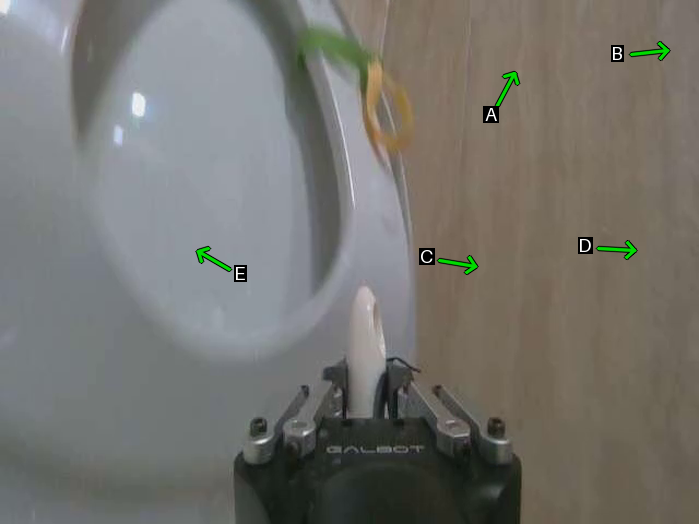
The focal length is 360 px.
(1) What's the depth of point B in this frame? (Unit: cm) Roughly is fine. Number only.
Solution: 52
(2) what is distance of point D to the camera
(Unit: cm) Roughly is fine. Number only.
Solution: 49
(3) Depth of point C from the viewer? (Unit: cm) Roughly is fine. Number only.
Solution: 66
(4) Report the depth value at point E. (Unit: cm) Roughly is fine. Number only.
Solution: 29
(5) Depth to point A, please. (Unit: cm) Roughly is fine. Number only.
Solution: 69
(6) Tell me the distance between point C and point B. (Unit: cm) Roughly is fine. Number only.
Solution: 36
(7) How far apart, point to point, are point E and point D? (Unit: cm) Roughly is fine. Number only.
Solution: 56
